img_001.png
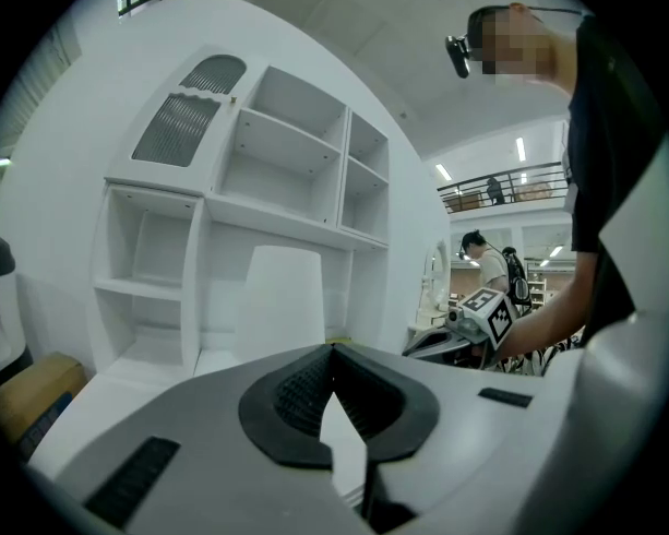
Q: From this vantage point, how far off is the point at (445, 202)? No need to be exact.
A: It's roughly 3557 millimeters from the lens.
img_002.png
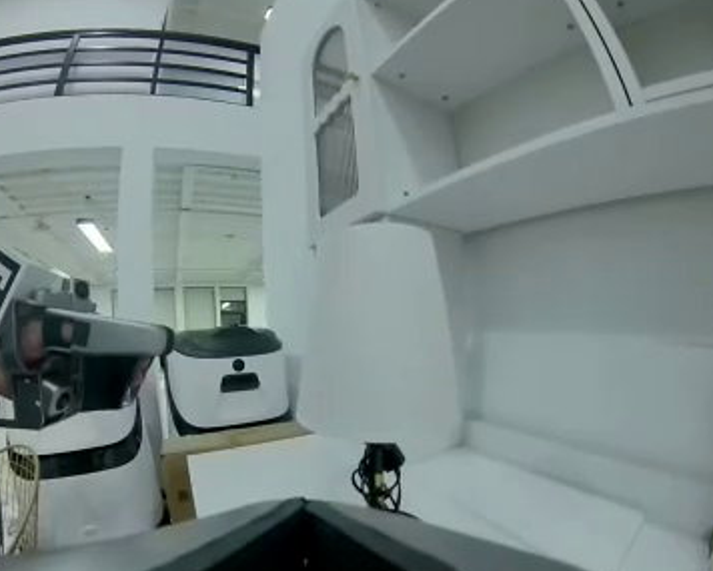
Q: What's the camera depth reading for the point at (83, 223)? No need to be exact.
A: Estimated at 2679 millimeters.
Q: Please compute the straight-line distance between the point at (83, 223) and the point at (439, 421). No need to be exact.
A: About 4046 millimeters, straight-line.
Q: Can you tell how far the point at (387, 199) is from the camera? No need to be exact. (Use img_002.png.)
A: Approximately 568 millimeters.
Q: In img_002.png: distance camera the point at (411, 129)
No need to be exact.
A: Around 633 millimeters.
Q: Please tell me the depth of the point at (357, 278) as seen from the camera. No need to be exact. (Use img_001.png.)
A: It's about 854 millimeters away.
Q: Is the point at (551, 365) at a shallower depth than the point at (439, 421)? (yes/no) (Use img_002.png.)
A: no
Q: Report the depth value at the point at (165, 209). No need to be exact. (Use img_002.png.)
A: Somewhere near 3167 millimeters.
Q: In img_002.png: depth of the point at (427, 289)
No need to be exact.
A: The depth is 249 millimeters.
